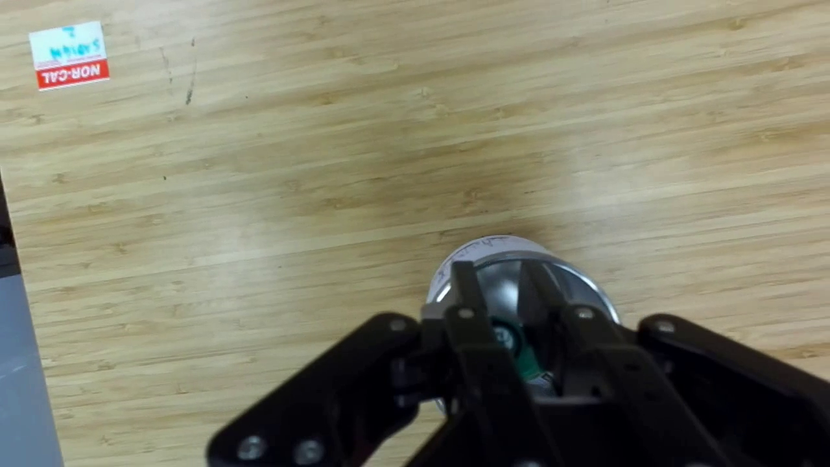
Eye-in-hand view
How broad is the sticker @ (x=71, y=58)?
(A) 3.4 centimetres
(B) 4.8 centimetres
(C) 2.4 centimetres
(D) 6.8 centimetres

B

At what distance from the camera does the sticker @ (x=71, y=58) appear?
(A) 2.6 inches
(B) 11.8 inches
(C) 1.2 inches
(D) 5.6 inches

B

